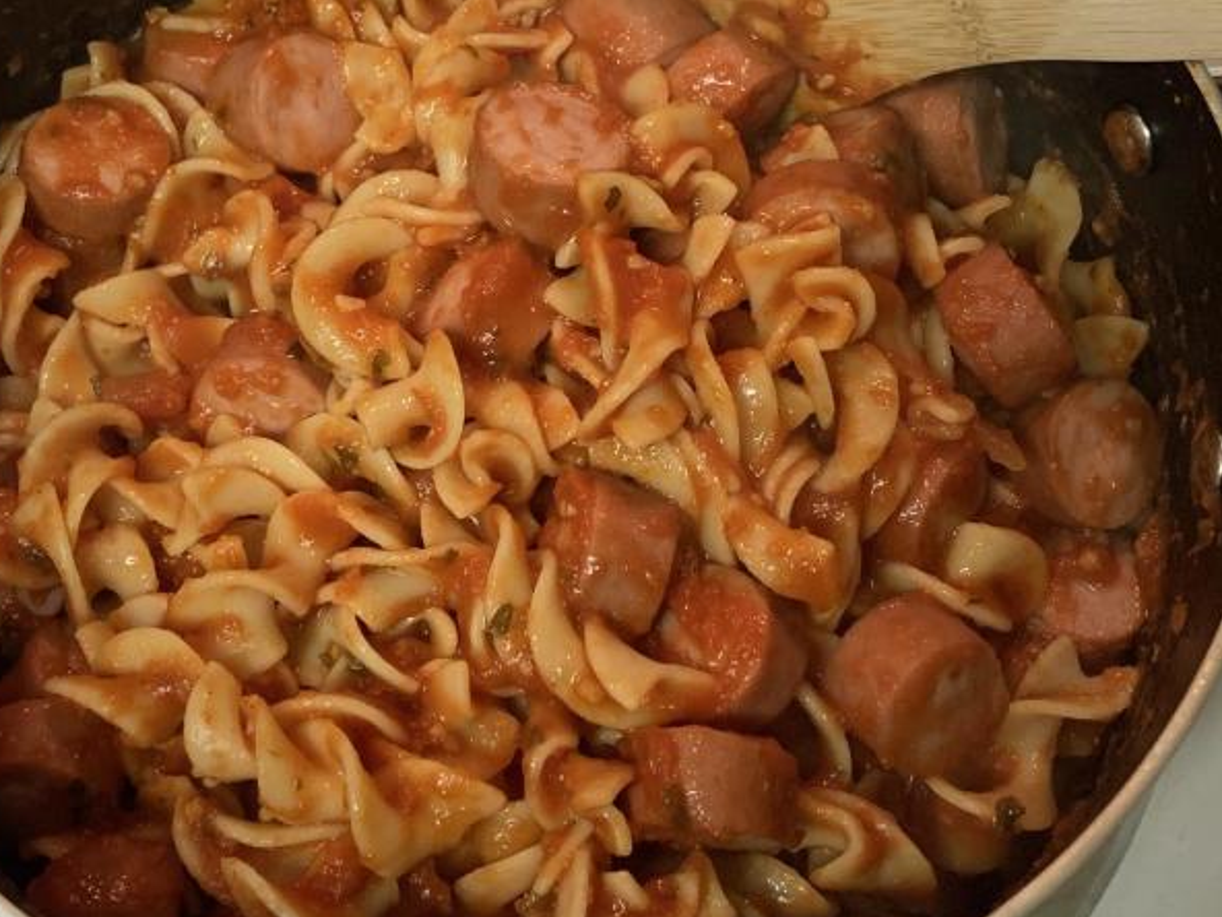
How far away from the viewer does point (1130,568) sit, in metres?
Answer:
0.499
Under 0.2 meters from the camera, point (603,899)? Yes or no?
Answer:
no
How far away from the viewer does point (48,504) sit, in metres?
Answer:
0.492
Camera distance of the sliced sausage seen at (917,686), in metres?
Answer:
0.473
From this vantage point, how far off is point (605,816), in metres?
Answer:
0.474
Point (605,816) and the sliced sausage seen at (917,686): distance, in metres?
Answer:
0.063
